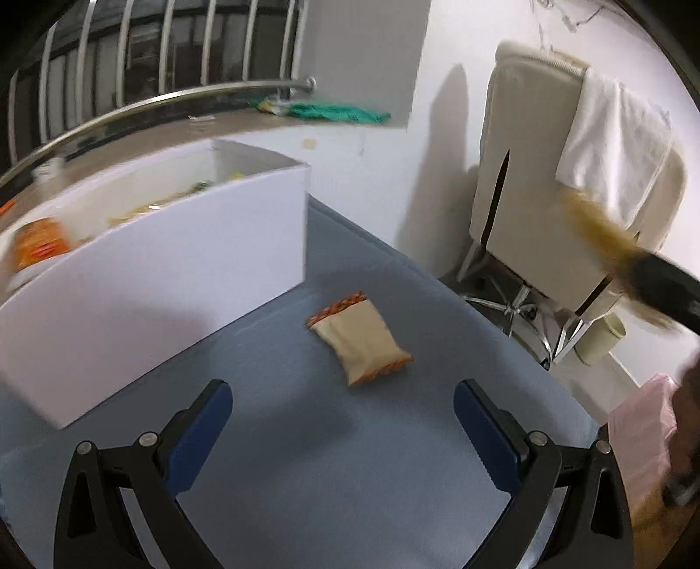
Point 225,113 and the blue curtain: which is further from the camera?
No blue curtain in this image.
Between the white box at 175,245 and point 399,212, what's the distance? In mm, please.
Approx. 674 millimetres.
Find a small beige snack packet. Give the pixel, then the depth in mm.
361,339, 207 millimetres
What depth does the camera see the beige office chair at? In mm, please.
Approx. 436 millimetres.
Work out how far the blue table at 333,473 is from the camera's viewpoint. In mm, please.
Approx. 145 millimetres.
